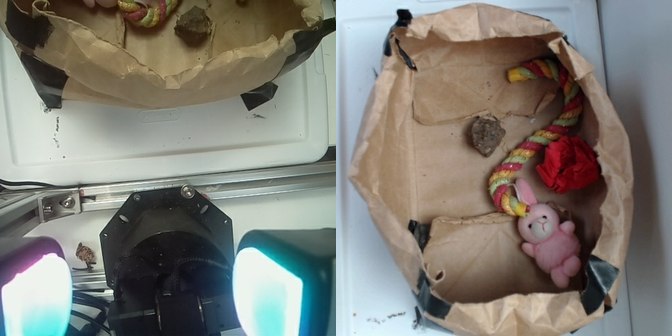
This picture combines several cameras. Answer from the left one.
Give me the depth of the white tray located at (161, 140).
Somewhere near 26.0 cm.
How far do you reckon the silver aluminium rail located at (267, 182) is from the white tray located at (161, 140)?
roughly 12.5 cm
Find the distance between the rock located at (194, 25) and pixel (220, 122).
They're about 11.0 cm apart.
